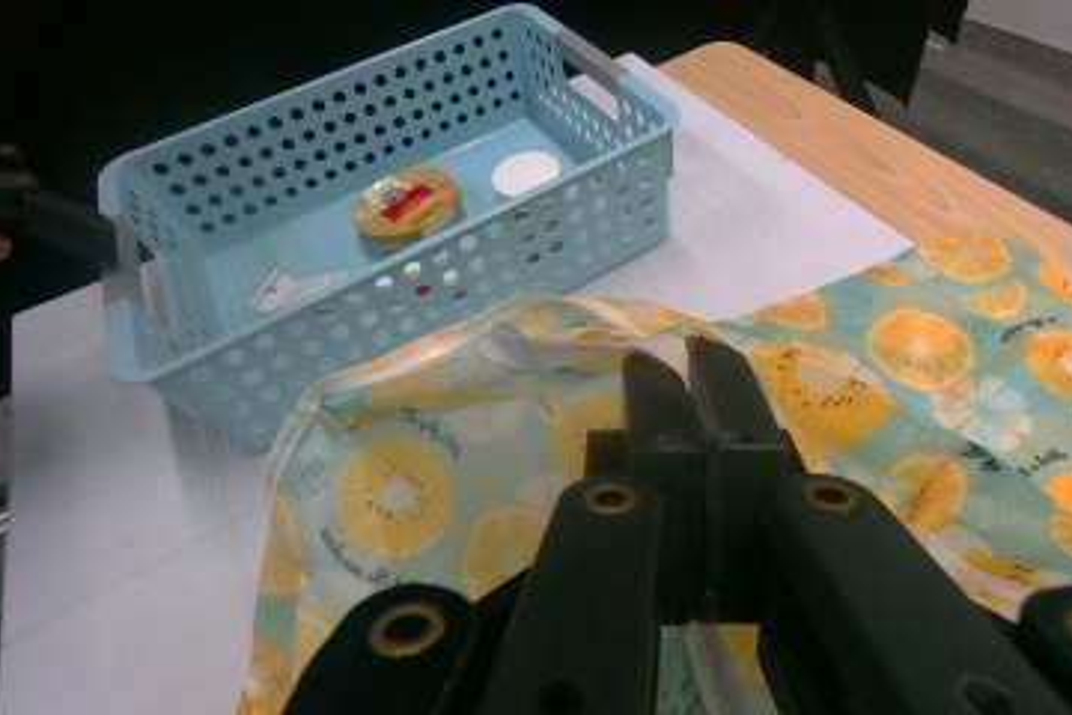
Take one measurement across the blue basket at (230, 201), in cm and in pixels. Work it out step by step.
Physical size ≈ 29.0 cm
Edges: (112, 333), (675, 113)
Size in pixels = √((675 - 112)² + (333 - 113)²) = 604 px
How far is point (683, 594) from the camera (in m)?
0.083
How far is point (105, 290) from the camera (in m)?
0.312
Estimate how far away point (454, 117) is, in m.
0.480
